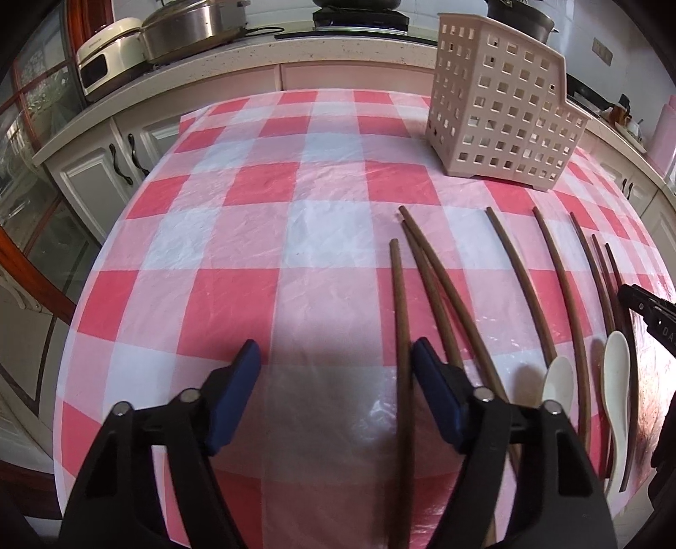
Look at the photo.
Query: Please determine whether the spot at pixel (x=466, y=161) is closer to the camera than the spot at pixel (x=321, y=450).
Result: No
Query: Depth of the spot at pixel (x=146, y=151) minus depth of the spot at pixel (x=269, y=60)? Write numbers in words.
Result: One hundred twenty-three millimetres
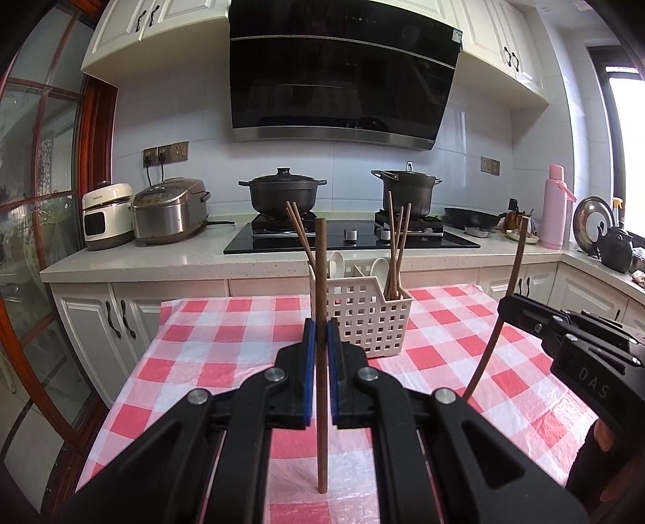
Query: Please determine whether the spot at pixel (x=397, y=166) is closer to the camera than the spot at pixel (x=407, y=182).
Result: No
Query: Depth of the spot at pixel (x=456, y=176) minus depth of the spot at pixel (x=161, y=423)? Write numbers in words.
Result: One thousand one hundred twenty-seven millimetres
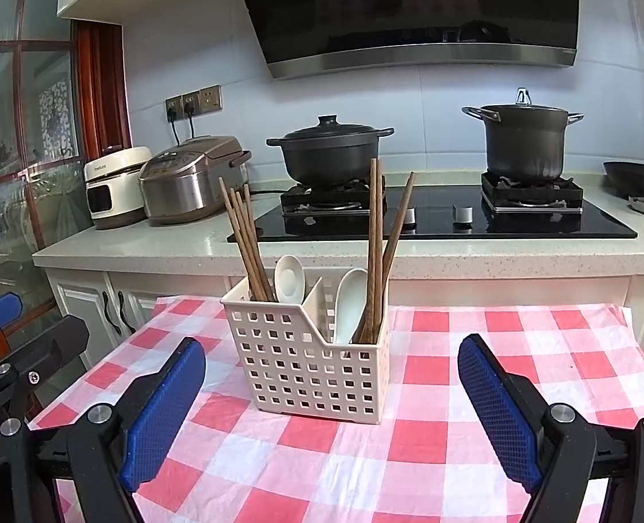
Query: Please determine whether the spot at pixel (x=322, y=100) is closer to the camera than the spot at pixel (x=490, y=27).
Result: No
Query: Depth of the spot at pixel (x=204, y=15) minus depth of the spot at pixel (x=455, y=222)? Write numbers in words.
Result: Three hundred ninety-one millimetres
